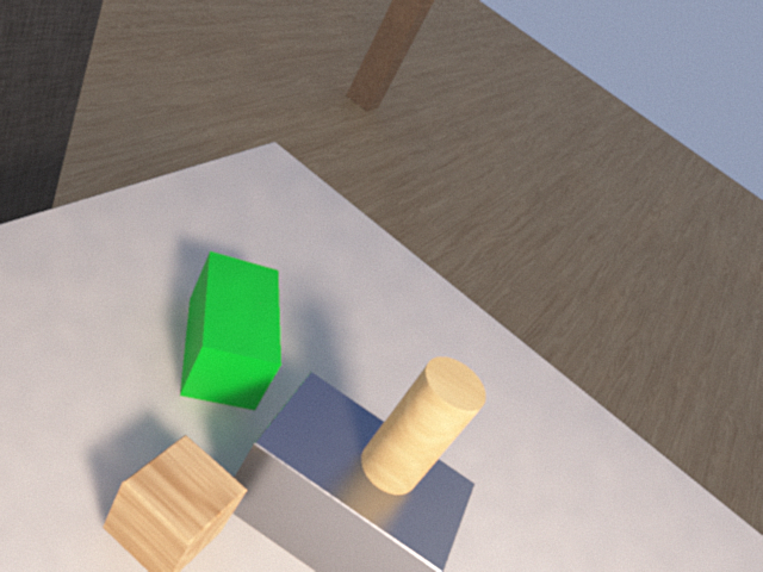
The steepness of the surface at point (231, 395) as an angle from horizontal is 90°.
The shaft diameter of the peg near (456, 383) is 32 mm.
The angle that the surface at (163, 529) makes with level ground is 89°.
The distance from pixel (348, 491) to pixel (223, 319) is 124 mm.
